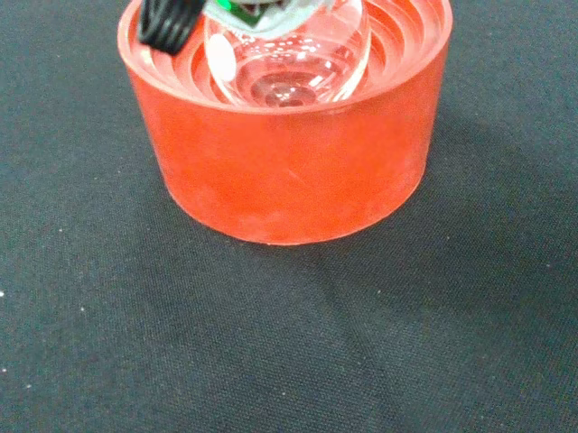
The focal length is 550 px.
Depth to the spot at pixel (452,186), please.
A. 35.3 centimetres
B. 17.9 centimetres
B. 17.9 centimetres

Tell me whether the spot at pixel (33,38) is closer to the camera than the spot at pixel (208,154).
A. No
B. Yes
A. No

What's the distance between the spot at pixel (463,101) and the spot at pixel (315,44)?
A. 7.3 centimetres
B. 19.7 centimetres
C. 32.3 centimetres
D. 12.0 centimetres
A. 7.3 centimetres

